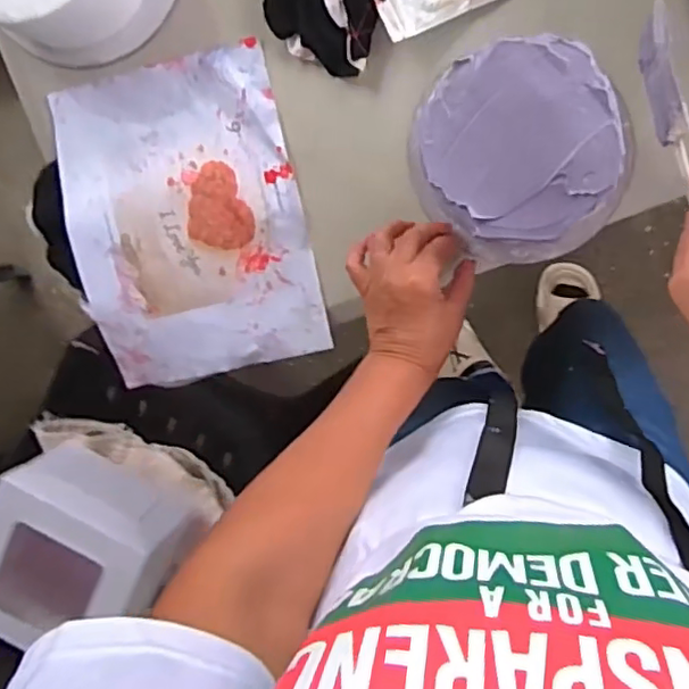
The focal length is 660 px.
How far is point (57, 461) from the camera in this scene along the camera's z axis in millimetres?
1024

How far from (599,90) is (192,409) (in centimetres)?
83.6

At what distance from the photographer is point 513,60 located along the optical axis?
1.573 ft

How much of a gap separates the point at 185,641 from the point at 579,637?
7.00 inches

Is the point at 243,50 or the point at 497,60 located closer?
the point at 497,60

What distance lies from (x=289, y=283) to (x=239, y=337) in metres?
0.071

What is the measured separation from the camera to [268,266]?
0.641 meters

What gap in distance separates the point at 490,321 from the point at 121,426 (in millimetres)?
719

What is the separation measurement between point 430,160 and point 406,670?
368mm

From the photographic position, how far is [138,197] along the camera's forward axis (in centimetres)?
63.1

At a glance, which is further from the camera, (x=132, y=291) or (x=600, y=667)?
(x=132, y=291)

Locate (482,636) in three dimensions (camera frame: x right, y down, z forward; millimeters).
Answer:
(53, 109, 259)

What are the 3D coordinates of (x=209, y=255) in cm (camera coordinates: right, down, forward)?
(-12.5, -8.7, 63.8)

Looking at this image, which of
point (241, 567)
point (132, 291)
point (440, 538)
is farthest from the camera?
point (132, 291)

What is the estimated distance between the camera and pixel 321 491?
0.442 metres

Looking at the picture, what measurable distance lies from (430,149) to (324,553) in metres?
0.301

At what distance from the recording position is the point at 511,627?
0.261 metres

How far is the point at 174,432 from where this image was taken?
44.10 inches

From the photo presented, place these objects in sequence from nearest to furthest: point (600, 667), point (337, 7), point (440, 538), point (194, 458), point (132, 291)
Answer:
1. point (600, 667)
2. point (440, 538)
3. point (337, 7)
4. point (132, 291)
5. point (194, 458)

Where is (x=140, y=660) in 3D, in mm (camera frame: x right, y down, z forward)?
(-84, 131, 310)

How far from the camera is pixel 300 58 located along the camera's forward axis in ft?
1.961

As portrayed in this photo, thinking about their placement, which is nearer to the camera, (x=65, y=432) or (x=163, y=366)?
(x=163, y=366)

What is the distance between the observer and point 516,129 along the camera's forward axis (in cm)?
48.8
